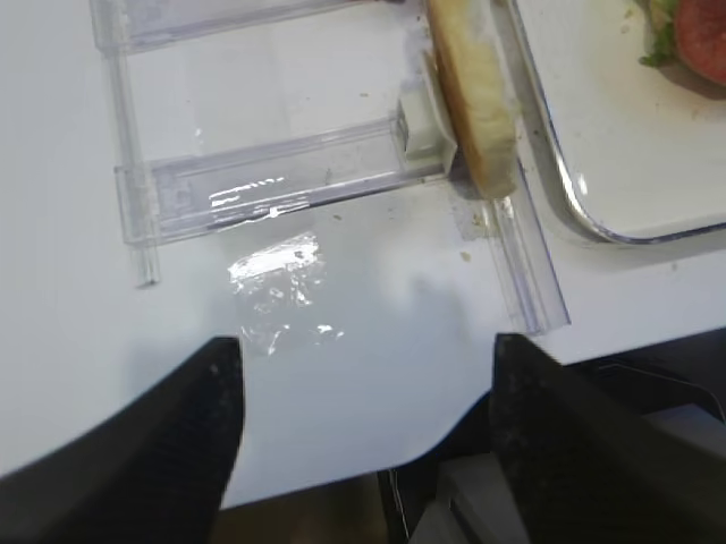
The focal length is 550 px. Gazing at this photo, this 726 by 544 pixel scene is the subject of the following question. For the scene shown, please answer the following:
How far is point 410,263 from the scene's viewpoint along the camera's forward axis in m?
0.261

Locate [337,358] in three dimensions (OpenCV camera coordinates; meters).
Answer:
(-0.012, 0.051, 0.252)

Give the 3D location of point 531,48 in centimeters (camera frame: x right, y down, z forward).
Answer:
(8.3, -9.8, 27.6)

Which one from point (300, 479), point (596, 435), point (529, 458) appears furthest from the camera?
point (300, 479)

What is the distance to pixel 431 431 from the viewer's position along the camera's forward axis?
24.5 centimetres

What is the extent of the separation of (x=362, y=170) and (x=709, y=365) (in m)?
0.734

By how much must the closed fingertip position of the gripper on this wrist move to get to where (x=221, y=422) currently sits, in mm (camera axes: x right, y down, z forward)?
(-28, 5, -17)

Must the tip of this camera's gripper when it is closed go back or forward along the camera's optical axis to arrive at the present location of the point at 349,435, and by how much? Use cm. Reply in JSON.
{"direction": "forward", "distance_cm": 12.4}

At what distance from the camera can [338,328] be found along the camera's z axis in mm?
255

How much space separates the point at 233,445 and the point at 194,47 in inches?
9.09

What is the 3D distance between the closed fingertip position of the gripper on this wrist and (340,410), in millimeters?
134

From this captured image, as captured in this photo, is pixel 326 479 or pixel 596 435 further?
pixel 326 479

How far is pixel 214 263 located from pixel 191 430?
0.178m

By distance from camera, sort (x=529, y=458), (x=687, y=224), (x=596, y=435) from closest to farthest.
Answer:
(x=596, y=435)
(x=529, y=458)
(x=687, y=224)

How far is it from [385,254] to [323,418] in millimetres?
79

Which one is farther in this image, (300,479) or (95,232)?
(95,232)

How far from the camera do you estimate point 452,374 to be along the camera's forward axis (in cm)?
25.0

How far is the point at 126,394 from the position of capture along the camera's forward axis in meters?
0.249

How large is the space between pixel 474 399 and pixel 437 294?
4.9 centimetres

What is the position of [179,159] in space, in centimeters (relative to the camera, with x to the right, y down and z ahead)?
(-9.0, -4.2, 27.2)

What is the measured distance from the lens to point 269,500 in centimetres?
24.7

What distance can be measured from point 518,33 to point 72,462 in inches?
10.74

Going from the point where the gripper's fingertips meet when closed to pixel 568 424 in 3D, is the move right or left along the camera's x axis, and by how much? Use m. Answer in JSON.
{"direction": "right", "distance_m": 0.029}

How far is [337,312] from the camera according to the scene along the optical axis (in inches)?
10.09

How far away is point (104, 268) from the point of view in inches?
10.28

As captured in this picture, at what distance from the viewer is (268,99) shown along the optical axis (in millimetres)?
279
